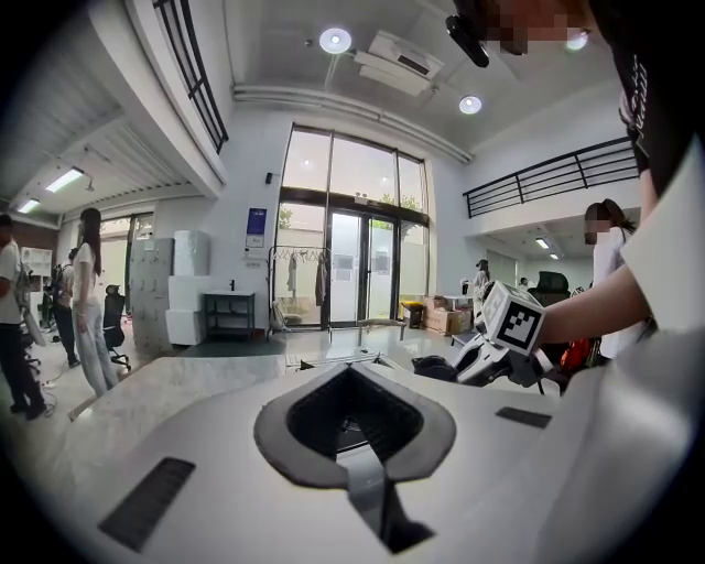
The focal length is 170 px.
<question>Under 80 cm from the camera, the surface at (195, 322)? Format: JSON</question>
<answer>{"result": false}</answer>
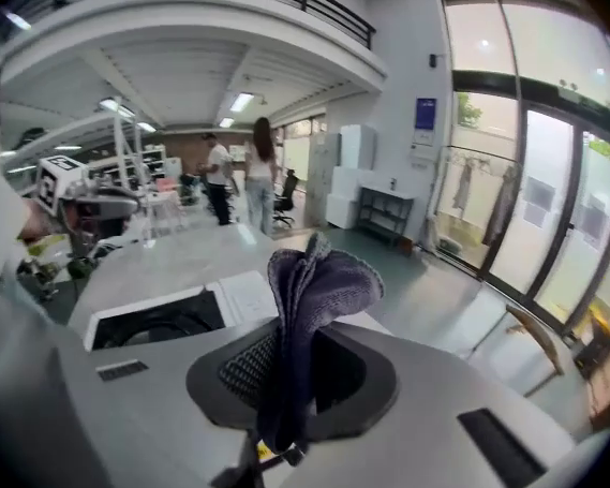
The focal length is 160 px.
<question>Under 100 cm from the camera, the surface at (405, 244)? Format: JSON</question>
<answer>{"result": false}</answer>
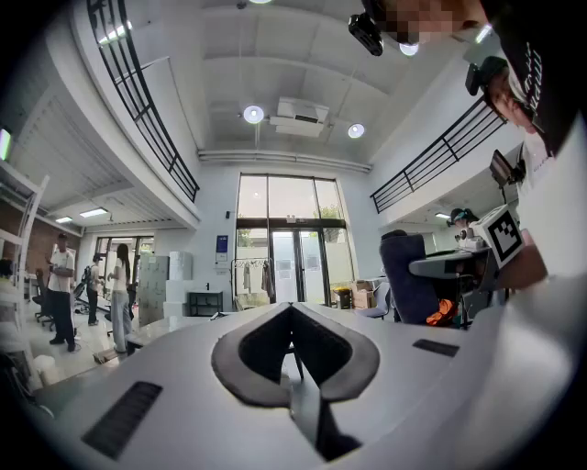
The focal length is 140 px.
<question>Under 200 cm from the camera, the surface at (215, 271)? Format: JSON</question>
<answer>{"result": false}</answer>
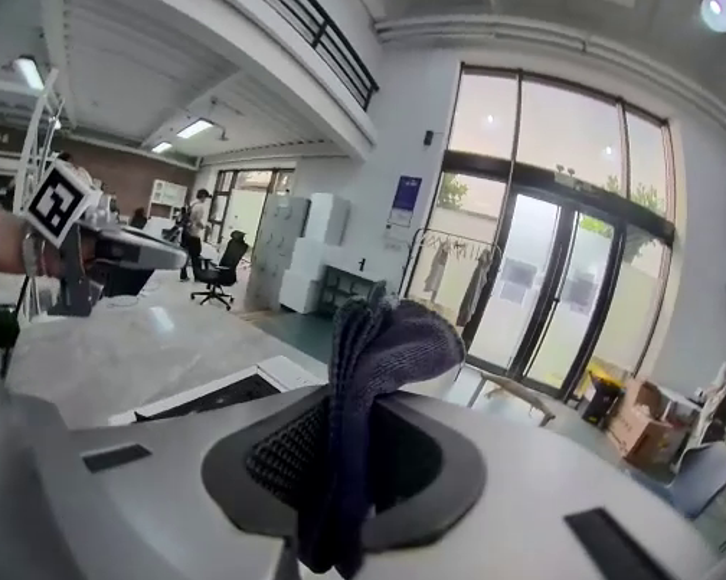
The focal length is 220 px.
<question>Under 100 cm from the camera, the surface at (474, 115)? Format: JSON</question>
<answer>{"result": false}</answer>
